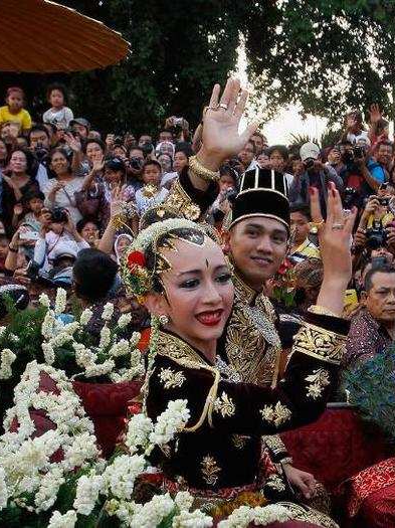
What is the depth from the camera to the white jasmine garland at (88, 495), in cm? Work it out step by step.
Edges: (94, 474), (82, 514)
Real span across the line of sight ≈ 9.6 cm
Span in the image = √((94 - 82)² + (514 - 474)²) = 42 px
Focal length ≈ 940 px
Distance = focal length · real span / span in the image = 940 · 9.6 / 42 = 214.9 cm
